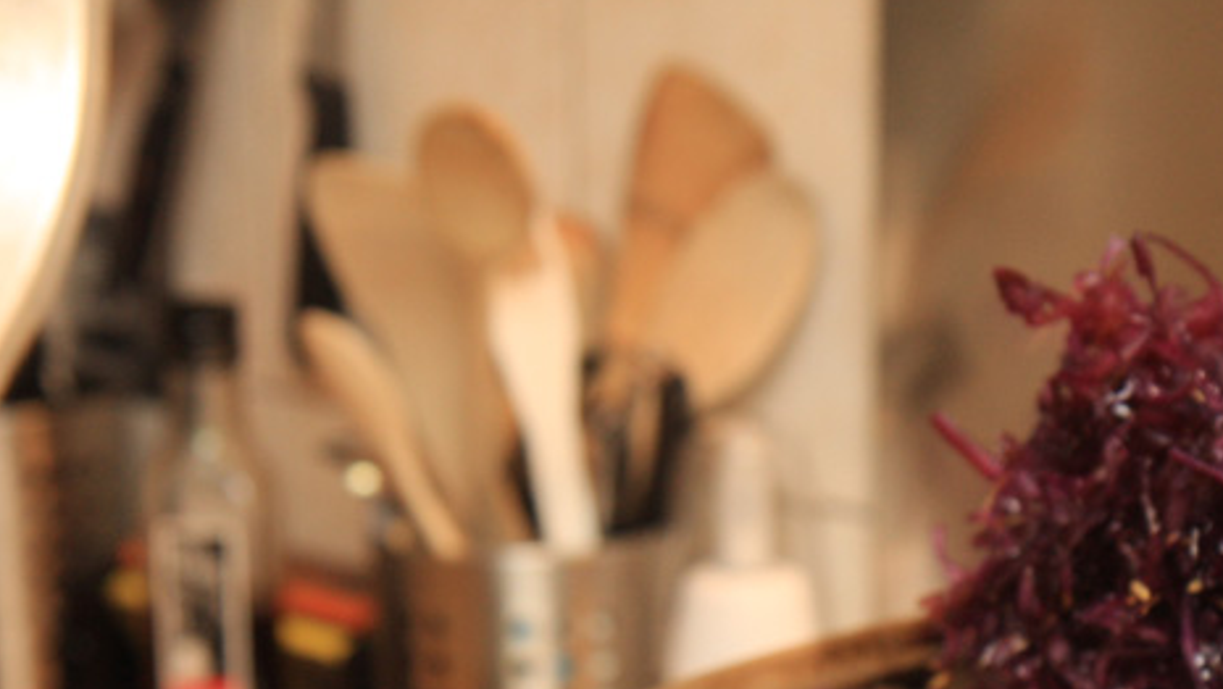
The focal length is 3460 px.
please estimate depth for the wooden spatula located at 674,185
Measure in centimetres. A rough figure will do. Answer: Roughly 149 centimetres.
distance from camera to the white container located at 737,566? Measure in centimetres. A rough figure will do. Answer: Roughly 140 centimetres.
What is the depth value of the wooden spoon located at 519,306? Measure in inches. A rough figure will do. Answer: Roughly 56 inches.
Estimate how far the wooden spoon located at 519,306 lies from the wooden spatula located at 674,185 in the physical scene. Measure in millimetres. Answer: Roughly 119 millimetres.
